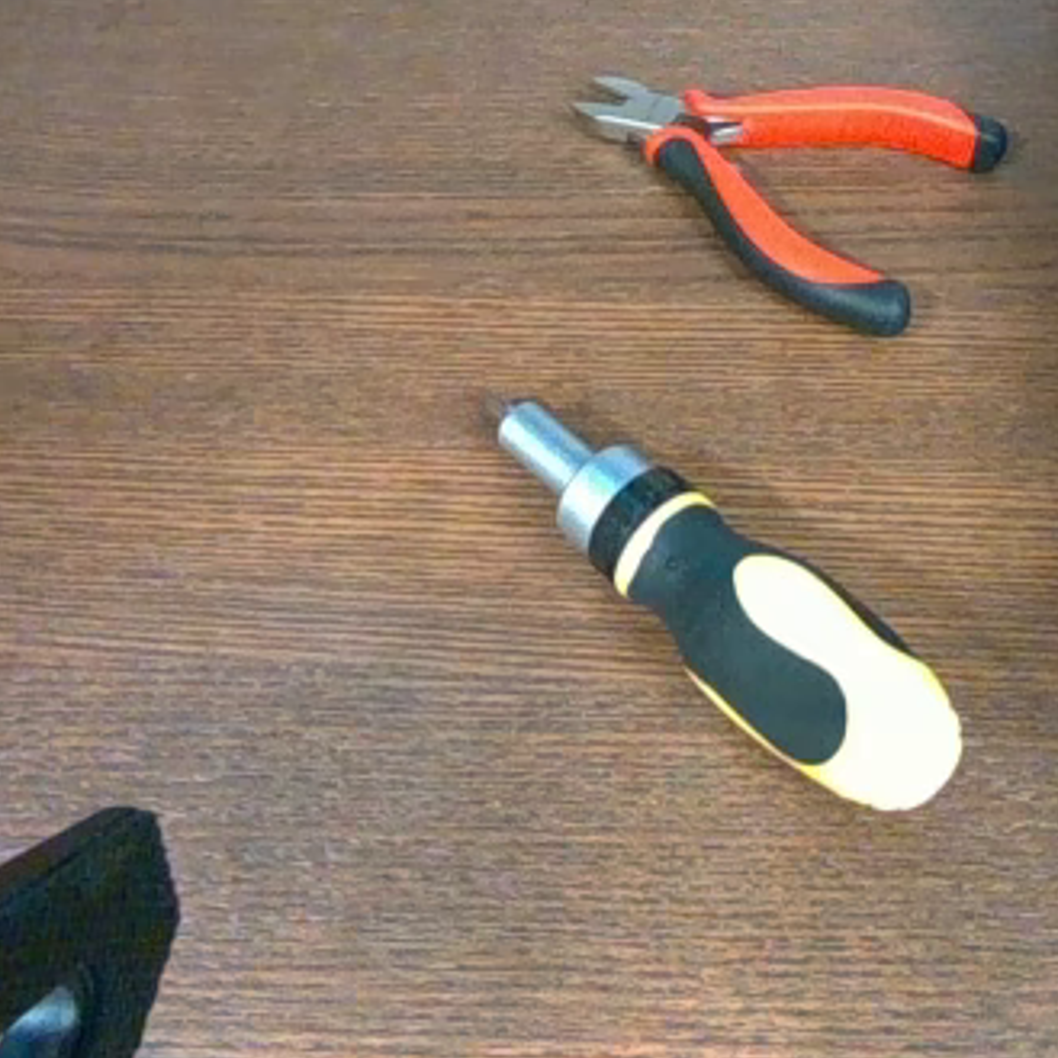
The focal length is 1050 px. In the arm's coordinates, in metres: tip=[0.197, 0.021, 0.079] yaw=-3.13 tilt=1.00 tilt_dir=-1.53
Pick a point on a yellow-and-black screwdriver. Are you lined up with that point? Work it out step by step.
Yellow-and-black screwdriver: at (805, 667)
Going straight down, the gripper lands at: (681, 981)
Offset right in the picture ~ 0.021 m
Offset up in the picture ~ 0.045 m
Picture right, in the arm's axes = (cos(yaw), sin(yaw)) = (cos(-3.13), sin(-3.13)) = (-1.000, -0.012)
Picture up, in the arm's axes = (-sin(yaw), cos(yaw)) = (0.012, -1.000)
Move = offset right * picture right + offset up * picture up = 0.021 * (-1.000, -0.012) + 0.045 * (0.012, -1.000) = (-0.020, -0.045) m
Goal = tip + move = (0.197, 0.021) + (-0.020, -0.045) = (0.177, -0.024) m
Length of the move = sqrt((-0.020)**2 + (-0.045)**2) = 0.049 m
Lined up (within 0.02 m)? 0.049 >= 0.02, so no
